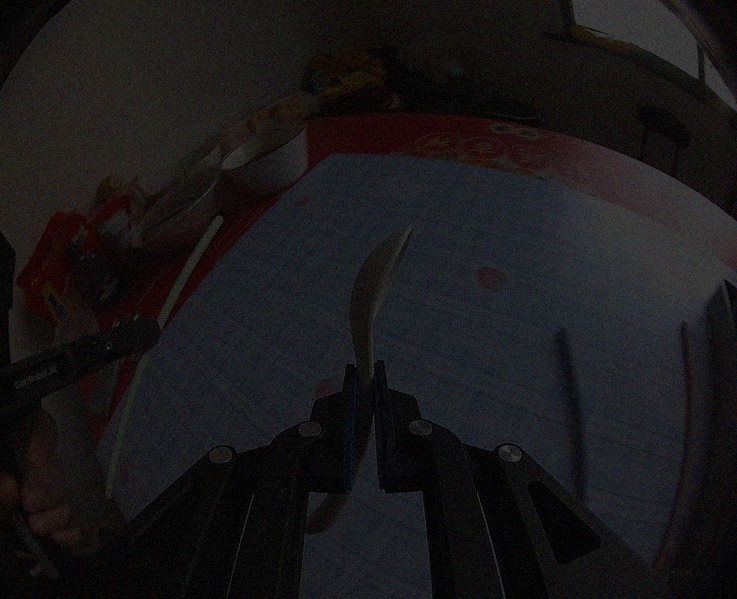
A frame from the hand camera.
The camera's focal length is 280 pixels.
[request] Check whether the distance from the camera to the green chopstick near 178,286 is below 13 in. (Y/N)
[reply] Y.
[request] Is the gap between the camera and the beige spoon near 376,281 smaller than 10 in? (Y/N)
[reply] Y.
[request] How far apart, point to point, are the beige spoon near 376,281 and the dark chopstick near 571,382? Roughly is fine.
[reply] 6 in.
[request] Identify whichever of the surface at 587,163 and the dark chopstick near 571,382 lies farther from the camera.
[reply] The surface at 587,163.
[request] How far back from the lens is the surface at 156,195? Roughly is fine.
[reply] 17 in.
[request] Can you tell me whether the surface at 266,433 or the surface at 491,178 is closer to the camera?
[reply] The surface at 266,433.
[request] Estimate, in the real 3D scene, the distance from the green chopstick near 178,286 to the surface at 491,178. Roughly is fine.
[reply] 14 in.
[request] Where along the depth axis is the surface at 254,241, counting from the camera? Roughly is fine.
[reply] 13 in.
